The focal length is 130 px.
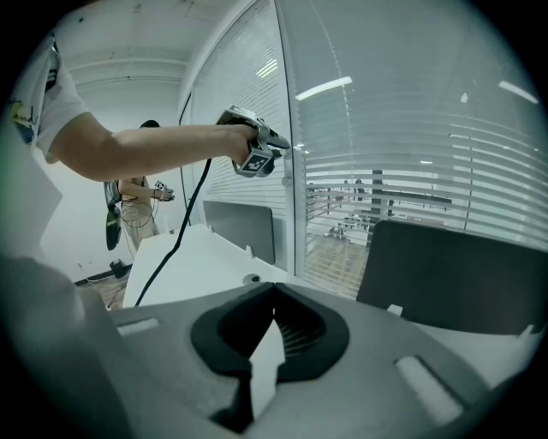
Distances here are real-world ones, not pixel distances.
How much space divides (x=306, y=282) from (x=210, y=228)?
0.801 meters

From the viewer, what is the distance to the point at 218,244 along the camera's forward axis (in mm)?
709

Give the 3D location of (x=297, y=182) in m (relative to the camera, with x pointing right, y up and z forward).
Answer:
(0.070, 0.109, 0.382)

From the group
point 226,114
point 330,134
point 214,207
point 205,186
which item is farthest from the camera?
point 205,186

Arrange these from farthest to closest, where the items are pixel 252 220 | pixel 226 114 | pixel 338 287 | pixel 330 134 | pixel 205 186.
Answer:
pixel 205 186 → pixel 252 220 → pixel 338 287 → pixel 330 134 → pixel 226 114

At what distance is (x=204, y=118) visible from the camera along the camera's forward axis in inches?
30.93

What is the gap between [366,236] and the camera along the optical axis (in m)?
0.275

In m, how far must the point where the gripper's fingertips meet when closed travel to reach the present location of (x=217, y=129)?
0.233

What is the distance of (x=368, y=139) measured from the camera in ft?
0.753

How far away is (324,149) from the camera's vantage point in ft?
1.014

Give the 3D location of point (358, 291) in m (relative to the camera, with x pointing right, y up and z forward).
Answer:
(0.220, -0.194, 0.278)

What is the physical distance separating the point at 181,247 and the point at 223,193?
0.425 metres

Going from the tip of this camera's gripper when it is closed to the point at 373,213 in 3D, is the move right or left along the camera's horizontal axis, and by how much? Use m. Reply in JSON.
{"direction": "right", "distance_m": 0.236}

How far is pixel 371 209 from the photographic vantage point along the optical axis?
260 mm

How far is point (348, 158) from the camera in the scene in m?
0.275

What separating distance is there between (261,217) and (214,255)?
338 millimetres

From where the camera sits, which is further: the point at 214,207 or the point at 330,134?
the point at 214,207

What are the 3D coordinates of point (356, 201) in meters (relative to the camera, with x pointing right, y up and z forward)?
(0.199, 0.039, 0.283)

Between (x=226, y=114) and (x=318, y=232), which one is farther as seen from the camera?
(x=318, y=232)

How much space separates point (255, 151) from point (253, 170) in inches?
1.94

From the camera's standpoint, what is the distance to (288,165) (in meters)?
0.389

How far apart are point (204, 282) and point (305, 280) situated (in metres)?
0.365

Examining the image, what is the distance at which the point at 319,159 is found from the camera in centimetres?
32.5

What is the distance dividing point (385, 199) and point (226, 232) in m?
0.743

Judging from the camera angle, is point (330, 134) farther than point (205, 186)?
No

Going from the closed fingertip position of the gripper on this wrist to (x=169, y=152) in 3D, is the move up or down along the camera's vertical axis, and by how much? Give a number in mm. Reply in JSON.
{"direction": "up", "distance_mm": 152}

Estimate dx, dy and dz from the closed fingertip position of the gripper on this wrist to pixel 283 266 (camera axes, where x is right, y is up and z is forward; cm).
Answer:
(4.3, -13.4, 37.6)
